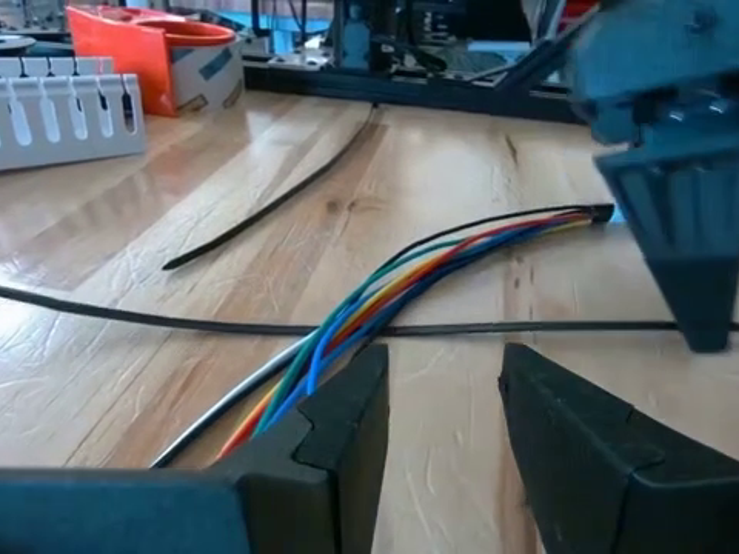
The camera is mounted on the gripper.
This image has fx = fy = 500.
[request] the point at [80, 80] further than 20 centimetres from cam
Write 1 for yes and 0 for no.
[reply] 1
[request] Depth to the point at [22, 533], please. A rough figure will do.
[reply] about 4 centimetres
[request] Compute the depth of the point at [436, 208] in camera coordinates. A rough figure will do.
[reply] about 28 centimetres
